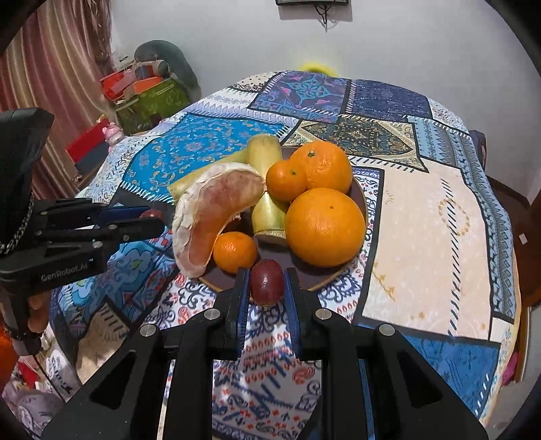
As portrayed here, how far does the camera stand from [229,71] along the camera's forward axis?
1.16m

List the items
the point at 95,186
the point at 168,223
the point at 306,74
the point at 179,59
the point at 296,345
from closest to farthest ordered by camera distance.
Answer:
1. the point at 296,345
2. the point at 168,223
3. the point at 95,186
4. the point at 306,74
5. the point at 179,59

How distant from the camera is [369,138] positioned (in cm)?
32.4

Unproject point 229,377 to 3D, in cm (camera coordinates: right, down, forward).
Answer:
(-2.6, 11.5, 12.6)

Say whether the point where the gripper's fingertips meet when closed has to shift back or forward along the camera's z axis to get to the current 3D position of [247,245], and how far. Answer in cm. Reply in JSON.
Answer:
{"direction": "forward", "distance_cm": 4.1}

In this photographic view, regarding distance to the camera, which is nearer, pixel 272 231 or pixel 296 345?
pixel 296 345

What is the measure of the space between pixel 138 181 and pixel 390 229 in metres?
0.37

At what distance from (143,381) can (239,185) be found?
151mm

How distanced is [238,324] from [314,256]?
8.5 cm

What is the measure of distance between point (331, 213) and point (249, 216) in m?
0.08

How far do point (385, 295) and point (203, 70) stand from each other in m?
1.68

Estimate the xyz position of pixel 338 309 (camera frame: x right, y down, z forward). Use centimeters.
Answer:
(6.0, 6.9, 15.2)

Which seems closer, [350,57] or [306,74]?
[306,74]

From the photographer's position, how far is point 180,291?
7.02 inches

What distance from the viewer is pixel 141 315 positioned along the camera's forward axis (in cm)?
16.3

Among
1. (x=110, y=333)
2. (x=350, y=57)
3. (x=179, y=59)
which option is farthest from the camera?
(x=179, y=59)

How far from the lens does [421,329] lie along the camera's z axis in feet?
0.41

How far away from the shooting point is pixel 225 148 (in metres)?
0.31

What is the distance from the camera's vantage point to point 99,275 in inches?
7.89

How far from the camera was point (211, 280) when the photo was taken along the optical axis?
0.569ft

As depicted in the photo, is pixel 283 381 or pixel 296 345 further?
pixel 283 381

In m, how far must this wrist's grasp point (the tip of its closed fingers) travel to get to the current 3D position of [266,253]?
0.07

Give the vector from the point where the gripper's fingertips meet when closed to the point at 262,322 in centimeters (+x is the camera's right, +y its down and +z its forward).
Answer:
(-0.2, 4.1, 2.4)

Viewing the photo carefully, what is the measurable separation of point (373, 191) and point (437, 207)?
3.56 inches

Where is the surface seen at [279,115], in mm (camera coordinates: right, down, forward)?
(32, -230, 401)

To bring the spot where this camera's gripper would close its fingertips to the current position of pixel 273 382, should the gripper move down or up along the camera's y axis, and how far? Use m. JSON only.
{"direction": "down", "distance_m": 0.080}

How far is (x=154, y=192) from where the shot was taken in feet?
0.94
